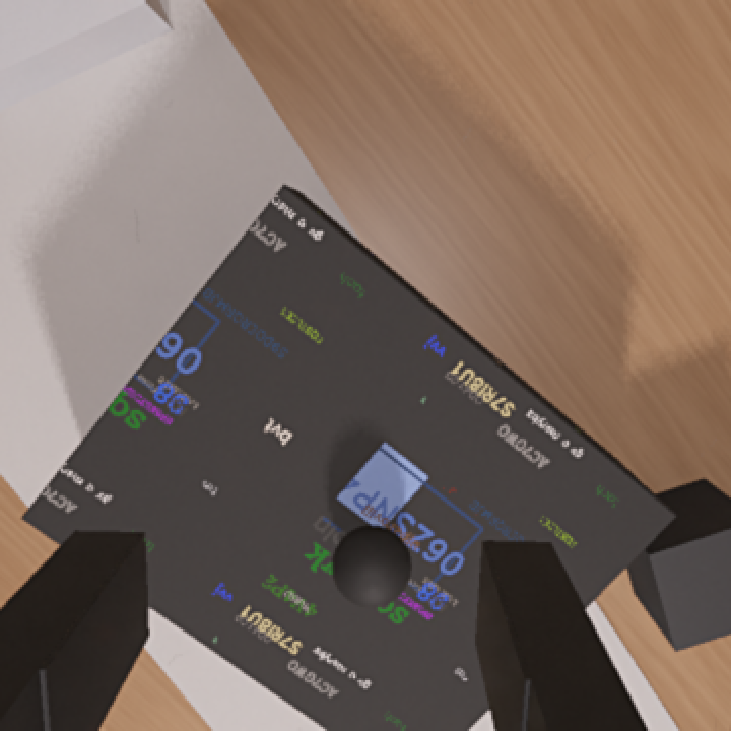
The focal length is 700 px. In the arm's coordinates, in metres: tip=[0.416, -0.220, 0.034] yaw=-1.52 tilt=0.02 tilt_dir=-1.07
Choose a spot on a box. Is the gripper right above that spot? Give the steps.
Box: at (325, 449)
Going straight down, the gripper lands at: (339, 401)
Error right in the image ≈ -0.005 m
Error up in the image ≈ -0.019 m
Image right, in the arm's axes = (cos(yaw), sin(yaw)) = (cos(-1.52), sin(-1.52)) = (0.051, -0.999)
Image up, in the arm's axes = (-sin(yaw), cos(yaw)) = (0.999, 0.051)
Move = error right * image right + error up * image up = -0.005 * (0.051, -0.999) + (-0.019) * (0.999, 0.051) = (-0.019, 0.004) m
Target = tip + move = (0.416, -0.220) + (-0.019, 0.004) = (0.397, -0.216) m
Distance to move = sqrt((-0.019)^2 + 0.004^2) = 0.019 m
Lined up (within 0.02 m)? 0.019 < 0.02, so yes
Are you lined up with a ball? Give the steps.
Ball: at (372, 565)
Going straight down, the gripper lands at: (339, 401)
Error right in the image ≈ 0.013 m
Error up in the image ≈ -0.051 m
Image right, in the arm's axes = (cos(yaw), sin(yaw)) = (cos(-1.52), sin(-1.52)) = (0.051, -0.999)
Image up, in the arm's axes = (-sin(yaw), cos(yaw)) = (0.999, 0.051)
Move = error right * image right + error up * image up = 0.013 * (0.051, -0.999) + (-0.051) * (0.999, 0.051) = (-0.050, -0.016) m
Target = tip + move = (0.416, -0.220) + (-0.050, -0.016) = (0.366, -0.236) m
Distance to move = sqrt((-0.050)^2 + (-0.016)^2) = 0.052 m
Lined up (within 0.02 m)? 0.052 >= 0.02, so no
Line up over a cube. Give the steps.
Cube: at (705, 569)
Going straight down, the gripper lands at: (339, 401)
Error right in the image ≈ 0.157 m
Error up in the image ≈ -0.076 m
Image right, in the arm's axes = (cos(yaw), sin(yaw)) = (cos(-1.52), sin(-1.52)) = (0.051, -0.999)
Image up, in the arm's axes = (-sin(yaw), cos(yaw)) = (0.999, 0.051)
Move = error right * image right + error up * image up = 0.157 * (0.051, -0.999) + (-0.076) * (0.999, 0.051) = (-0.068, -0.161) m
Target = tip + move = (0.416, -0.220) + (-0.068, -0.161) = (0.348, -0.381) m
Distance to move = sqrt((-0.068)^2 + (-0.161)^2) = 0.175 m
Lined up to begin with (within 0.02 m)? 0.175 >= 0.02, so no
